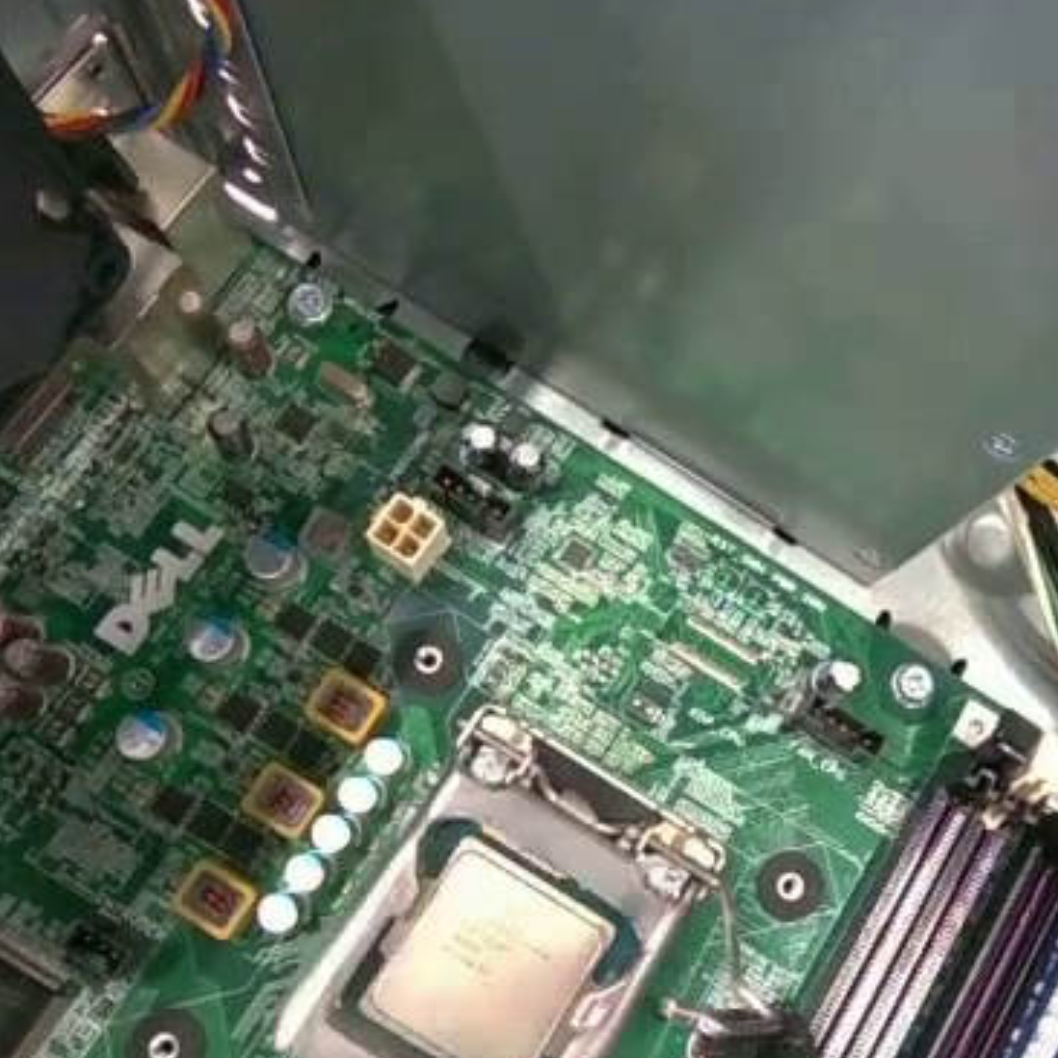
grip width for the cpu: 30 mm
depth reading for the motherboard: 189 mm
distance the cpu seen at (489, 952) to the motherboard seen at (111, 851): 65 mm
